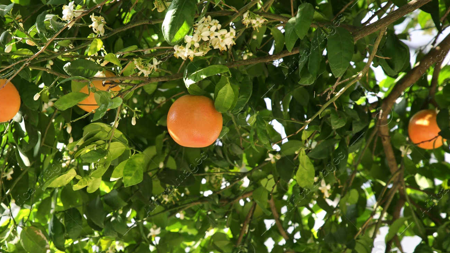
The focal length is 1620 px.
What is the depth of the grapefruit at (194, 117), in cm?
342.1
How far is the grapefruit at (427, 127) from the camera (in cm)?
395.0
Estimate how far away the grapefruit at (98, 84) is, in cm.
356.9
